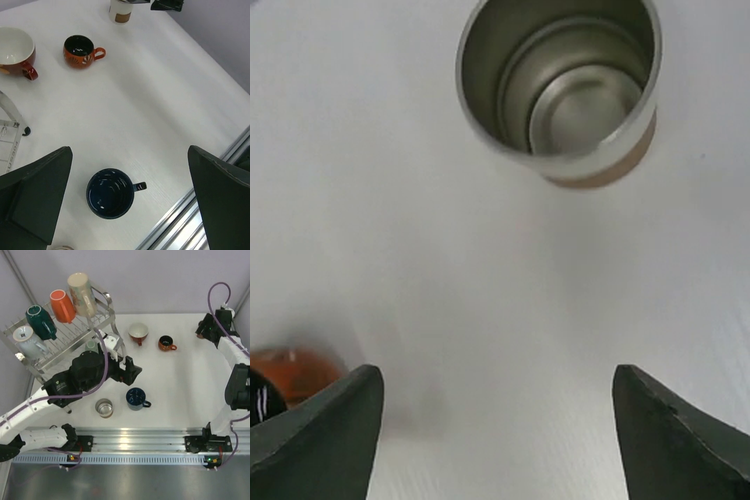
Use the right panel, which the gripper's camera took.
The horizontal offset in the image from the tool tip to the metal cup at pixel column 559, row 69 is 1.1 inches to the right.
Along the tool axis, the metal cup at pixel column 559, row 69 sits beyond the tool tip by 7.0 inches.
